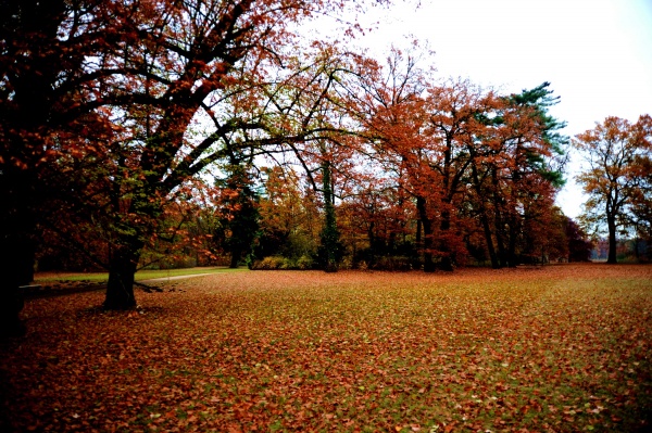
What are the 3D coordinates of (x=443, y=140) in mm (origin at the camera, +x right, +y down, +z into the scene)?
(8979, -5793, 25125)

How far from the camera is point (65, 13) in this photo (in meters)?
6.28

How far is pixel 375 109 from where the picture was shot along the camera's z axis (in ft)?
36.6

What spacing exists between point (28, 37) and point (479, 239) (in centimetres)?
3548

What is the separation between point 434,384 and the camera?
548 cm

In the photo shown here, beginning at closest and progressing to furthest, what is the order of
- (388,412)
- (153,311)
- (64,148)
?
(388,412) < (64,148) < (153,311)

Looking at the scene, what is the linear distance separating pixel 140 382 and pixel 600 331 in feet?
31.9

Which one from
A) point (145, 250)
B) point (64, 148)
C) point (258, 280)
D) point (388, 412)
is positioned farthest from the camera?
point (258, 280)

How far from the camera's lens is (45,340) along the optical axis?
24.7ft

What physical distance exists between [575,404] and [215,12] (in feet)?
34.9

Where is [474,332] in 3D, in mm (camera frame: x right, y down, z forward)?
(3635, 2850, 8086)

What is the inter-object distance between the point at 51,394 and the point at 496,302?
12.2 meters

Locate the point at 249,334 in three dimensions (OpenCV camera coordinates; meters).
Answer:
(-1.97, 3.05, 8.48)

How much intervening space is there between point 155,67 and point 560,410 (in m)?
10.6

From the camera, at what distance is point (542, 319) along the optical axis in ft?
29.5

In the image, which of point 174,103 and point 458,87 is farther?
point 458,87

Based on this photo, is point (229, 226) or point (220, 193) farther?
point (229, 226)

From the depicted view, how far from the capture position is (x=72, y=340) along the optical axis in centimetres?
769

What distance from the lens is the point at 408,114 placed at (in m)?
18.3

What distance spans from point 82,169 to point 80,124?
0.86 metres

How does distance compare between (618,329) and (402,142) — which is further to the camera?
(402,142)

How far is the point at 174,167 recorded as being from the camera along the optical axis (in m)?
8.99

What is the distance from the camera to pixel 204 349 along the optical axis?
24.2ft
